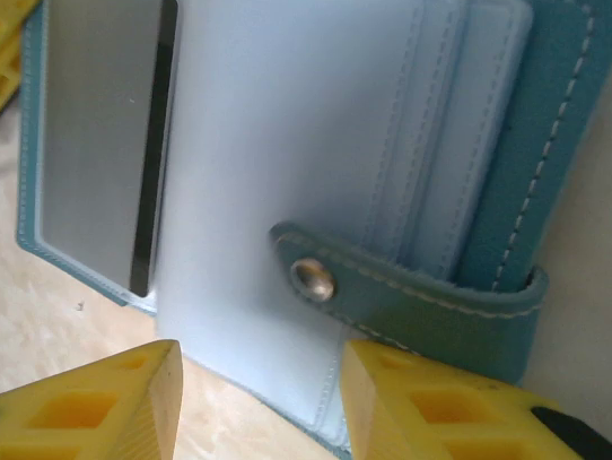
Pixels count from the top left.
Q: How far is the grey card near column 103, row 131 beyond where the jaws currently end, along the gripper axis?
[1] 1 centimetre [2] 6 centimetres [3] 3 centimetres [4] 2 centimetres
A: 2
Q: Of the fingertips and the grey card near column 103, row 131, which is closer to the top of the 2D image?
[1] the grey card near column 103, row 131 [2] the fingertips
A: 1
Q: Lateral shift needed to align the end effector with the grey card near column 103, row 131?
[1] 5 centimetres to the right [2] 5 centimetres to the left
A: 2
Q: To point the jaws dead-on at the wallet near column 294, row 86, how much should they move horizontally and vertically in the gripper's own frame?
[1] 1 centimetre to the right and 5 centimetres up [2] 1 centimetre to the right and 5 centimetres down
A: 1
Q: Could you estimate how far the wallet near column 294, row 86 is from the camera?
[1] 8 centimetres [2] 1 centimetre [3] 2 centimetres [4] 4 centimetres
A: 1
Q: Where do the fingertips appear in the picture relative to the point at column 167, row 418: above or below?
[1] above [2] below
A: 1
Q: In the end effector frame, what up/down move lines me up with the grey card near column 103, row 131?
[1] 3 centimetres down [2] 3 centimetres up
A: 2
